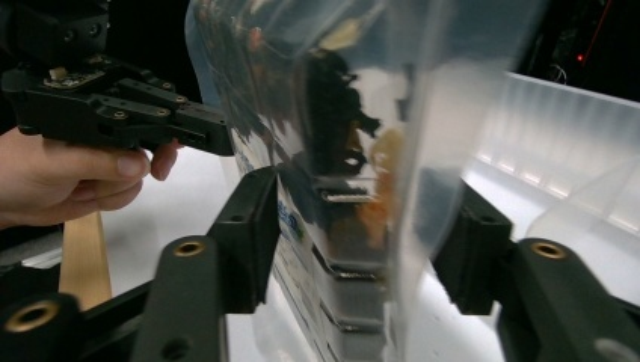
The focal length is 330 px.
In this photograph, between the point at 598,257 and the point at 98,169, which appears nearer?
the point at 98,169

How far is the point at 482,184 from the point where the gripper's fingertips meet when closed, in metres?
0.25

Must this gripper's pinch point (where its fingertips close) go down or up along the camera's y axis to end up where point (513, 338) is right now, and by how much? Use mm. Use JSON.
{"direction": "down", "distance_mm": 27}

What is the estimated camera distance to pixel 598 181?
0.21 metres

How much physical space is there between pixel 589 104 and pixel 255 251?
294 millimetres

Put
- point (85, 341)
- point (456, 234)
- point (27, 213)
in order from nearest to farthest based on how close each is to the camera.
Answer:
1. point (85, 341)
2. point (456, 234)
3. point (27, 213)

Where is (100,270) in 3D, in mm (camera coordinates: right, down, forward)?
(-181, 75, 269)

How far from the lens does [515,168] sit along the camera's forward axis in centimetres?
31.7

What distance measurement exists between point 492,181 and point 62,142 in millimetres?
344

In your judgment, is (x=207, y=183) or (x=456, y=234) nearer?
(x=456, y=234)

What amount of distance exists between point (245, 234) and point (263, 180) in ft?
0.08

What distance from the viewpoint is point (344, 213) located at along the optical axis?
0.306 feet

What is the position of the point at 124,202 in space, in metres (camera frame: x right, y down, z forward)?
(-0.149, 0.017, 0.249)

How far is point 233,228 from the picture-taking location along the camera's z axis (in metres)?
0.07

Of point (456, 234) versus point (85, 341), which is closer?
point (85, 341)

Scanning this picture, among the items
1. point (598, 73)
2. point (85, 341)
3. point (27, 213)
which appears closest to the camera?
point (85, 341)

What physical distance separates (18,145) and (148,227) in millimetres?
131

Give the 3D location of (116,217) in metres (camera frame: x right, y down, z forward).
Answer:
(-0.199, 0.037, 0.321)

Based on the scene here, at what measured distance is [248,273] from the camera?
0.08 m

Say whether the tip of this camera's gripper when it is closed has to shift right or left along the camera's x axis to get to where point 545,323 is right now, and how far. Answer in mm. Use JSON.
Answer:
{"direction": "right", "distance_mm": 29}

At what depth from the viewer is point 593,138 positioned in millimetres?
254

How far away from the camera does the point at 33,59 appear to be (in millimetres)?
186

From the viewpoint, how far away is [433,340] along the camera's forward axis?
0.20 m

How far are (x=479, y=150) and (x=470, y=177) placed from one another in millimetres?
40

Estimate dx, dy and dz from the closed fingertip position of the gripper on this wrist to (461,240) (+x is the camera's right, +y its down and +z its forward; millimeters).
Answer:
(25, 8, -34)

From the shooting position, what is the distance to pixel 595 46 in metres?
1.55

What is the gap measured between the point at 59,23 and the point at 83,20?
18mm
